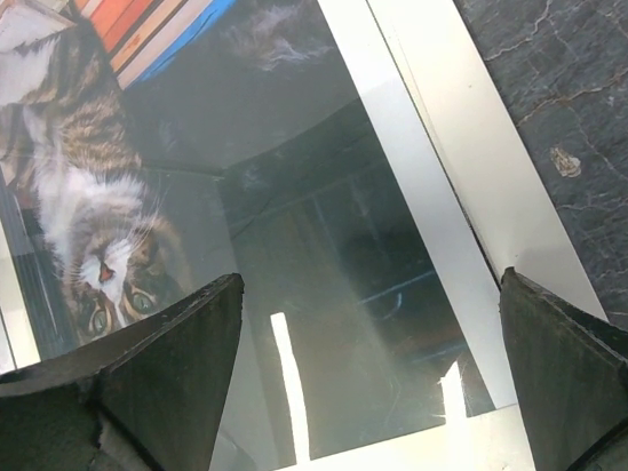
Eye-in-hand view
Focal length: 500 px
larger camera distance point [143, 68] or point [325, 454] ... point [143, 68]
point [589, 210] depth value ... 13.3 centimetres
point [625, 465] to point [143, 68] dist ... 23.7 centimetres
distant one of point [625, 465], point [198, 7] ... point [198, 7]
3D distance between point [589, 210] and point [198, 7] ... 17.7 centimetres
sensor-to-point [70, 34] distance ... 26.8 centimetres
point [120, 144] depth ... 25.0 centimetres
measured distance point [70, 34] to point [325, 454] ... 24.0 centimetres
